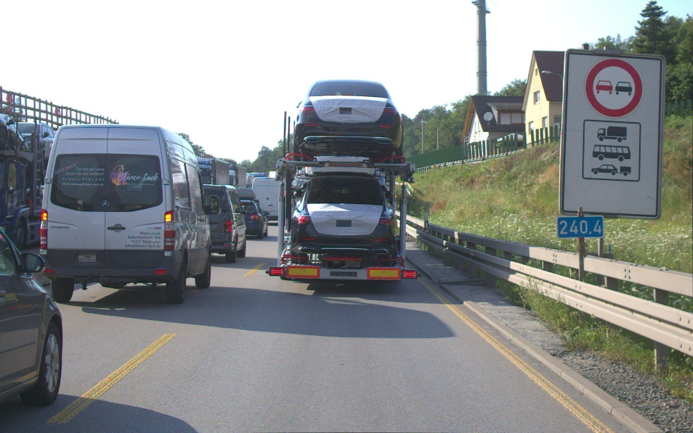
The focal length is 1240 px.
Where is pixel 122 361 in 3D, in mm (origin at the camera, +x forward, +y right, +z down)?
(11878, -2124, 1424)

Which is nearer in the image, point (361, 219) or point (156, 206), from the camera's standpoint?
point (156, 206)

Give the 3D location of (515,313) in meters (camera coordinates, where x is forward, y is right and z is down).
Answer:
(17.29, 2.39, 1.41)

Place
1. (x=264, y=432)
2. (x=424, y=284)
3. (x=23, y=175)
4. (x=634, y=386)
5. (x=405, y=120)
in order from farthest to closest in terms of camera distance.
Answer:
(x=23, y=175) → (x=424, y=284) → (x=405, y=120) → (x=634, y=386) → (x=264, y=432)

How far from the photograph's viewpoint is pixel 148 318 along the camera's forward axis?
16283 millimetres

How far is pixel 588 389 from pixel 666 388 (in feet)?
2.47

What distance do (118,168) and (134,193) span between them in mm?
403

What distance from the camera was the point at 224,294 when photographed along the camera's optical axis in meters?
20.9

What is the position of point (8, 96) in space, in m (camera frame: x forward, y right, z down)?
(56.13, -15.24, -5.20)

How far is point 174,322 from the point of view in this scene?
15.7 m

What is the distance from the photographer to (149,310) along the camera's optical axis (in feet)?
57.3

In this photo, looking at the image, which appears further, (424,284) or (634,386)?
(424,284)

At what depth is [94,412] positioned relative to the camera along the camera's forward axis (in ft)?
29.4

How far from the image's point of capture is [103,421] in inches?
340

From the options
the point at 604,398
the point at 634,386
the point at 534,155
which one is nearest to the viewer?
the point at 604,398

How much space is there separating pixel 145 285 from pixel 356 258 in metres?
5.20

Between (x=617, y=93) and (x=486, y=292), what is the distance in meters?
6.95

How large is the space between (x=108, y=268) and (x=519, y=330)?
5.90m

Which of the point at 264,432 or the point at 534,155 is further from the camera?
the point at 534,155

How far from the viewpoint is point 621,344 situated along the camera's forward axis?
1217 centimetres

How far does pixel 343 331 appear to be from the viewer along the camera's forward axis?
15.0 metres

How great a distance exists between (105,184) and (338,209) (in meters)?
4.81

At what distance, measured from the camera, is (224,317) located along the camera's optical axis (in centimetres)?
1652
